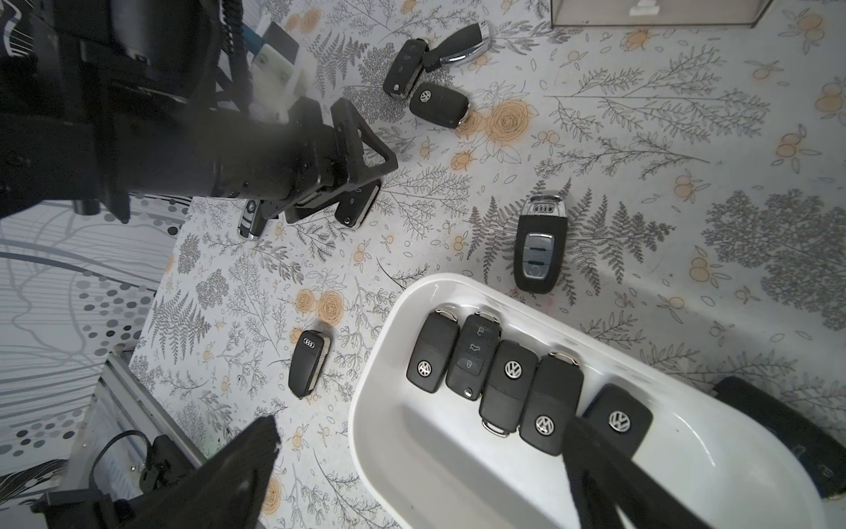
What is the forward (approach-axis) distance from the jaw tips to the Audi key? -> roughly 176 millimetres
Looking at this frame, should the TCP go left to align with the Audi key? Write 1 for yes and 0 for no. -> 1
